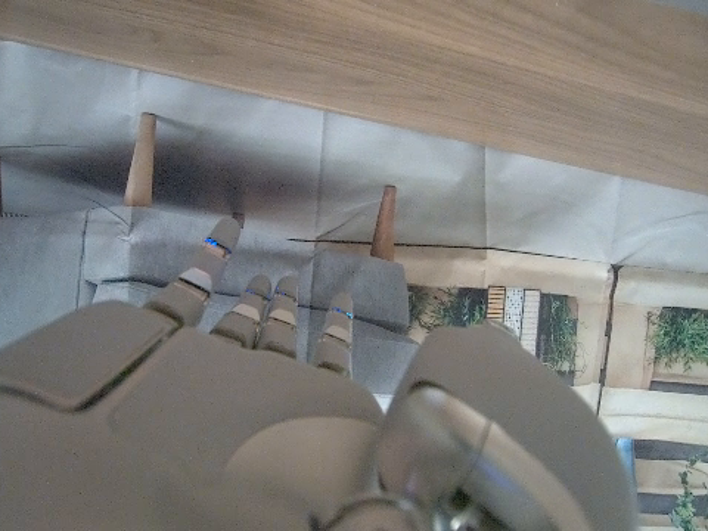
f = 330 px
Estimate how far pixel 282,211 lies from pixel 55,31 in the physical scene. Answer: Approximately 31.2 centimeters.
Is pixel 92,145 less than 79 centimeters away from where the picture was taken? Answer: Yes
distance camera pixel 488,229 Answer: About 48.3 centimeters.
